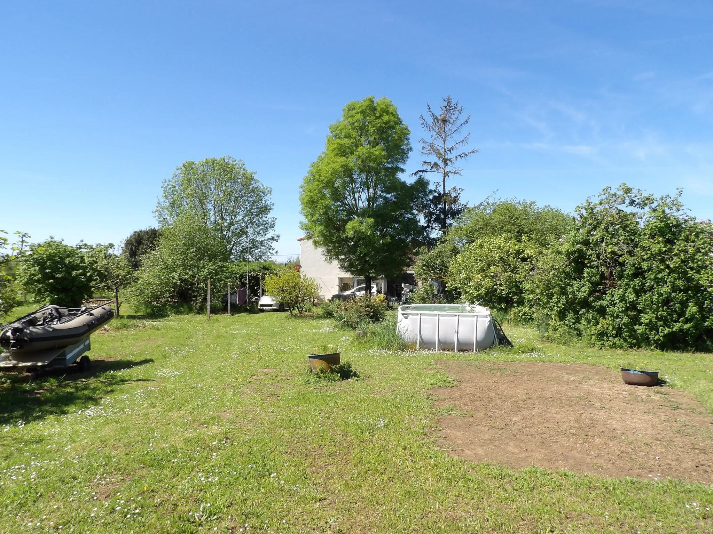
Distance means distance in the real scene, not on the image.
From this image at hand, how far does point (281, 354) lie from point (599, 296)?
951 cm

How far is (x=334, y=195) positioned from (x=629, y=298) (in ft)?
54.3

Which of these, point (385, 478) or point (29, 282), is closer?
point (385, 478)

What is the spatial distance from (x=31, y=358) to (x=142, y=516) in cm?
678

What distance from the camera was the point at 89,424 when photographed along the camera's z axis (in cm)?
597

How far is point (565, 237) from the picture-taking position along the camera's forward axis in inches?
530

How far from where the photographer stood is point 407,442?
5336 millimetres

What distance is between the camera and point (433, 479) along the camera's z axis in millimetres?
4414

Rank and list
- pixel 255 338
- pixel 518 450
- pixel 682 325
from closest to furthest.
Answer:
pixel 518 450
pixel 682 325
pixel 255 338

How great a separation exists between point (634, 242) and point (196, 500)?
12.8 metres

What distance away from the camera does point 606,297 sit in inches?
477

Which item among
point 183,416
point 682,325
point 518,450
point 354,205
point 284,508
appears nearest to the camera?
point 284,508

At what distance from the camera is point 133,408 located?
6691mm

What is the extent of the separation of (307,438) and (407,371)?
4079 millimetres

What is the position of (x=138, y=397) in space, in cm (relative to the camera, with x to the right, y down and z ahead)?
(-384, 230, 730)

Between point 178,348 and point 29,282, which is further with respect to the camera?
point 29,282

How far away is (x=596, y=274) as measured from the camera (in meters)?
12.3

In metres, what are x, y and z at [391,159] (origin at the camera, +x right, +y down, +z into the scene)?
(2.06, -6.43, 24.61)

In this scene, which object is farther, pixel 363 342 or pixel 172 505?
pixel 363 342

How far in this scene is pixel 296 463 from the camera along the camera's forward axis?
478 centimetres

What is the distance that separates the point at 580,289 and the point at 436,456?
9.75 meters

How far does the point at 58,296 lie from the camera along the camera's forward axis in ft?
55.9

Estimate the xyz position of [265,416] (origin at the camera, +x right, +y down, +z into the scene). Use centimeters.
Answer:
(-139, 228, 630)
